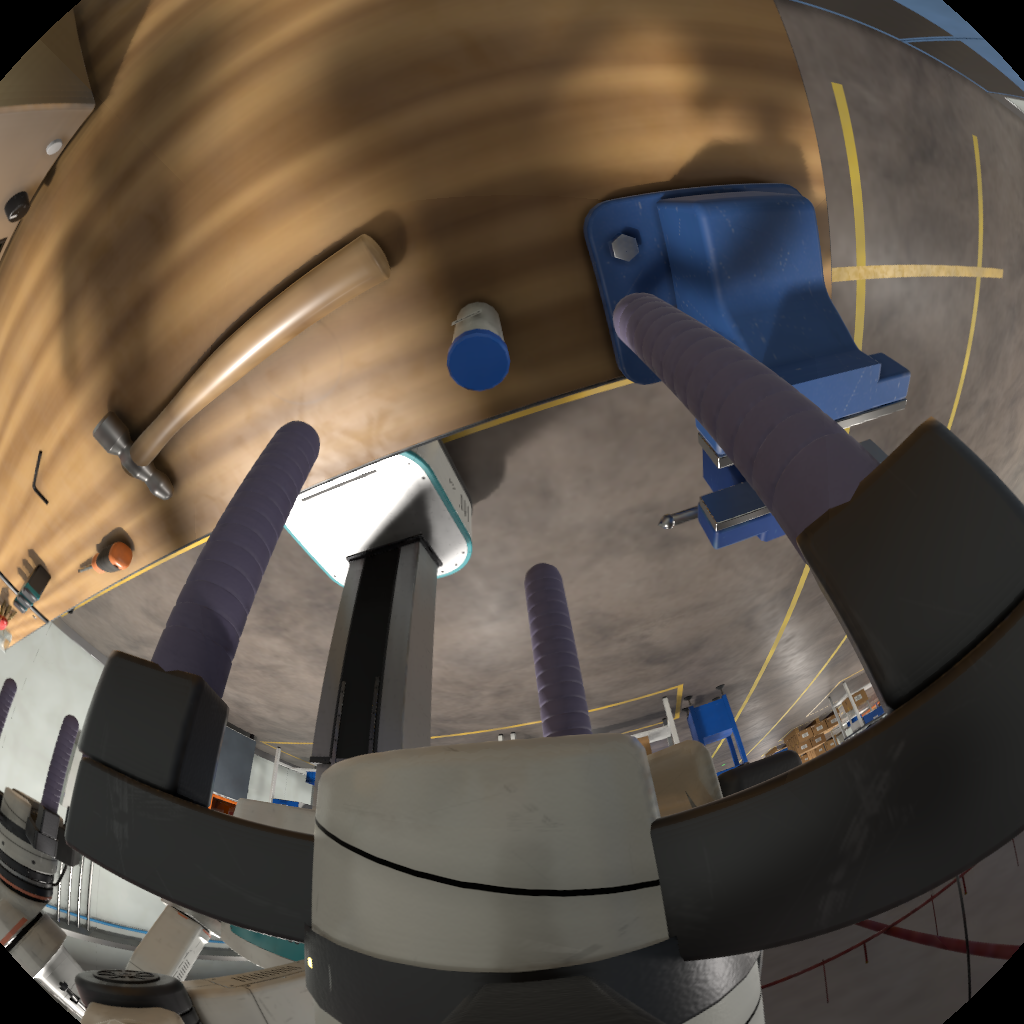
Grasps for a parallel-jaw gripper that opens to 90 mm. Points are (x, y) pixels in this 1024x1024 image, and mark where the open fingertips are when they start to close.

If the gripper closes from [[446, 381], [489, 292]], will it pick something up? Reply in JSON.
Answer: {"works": true}

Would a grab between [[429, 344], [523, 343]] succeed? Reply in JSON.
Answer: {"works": true}

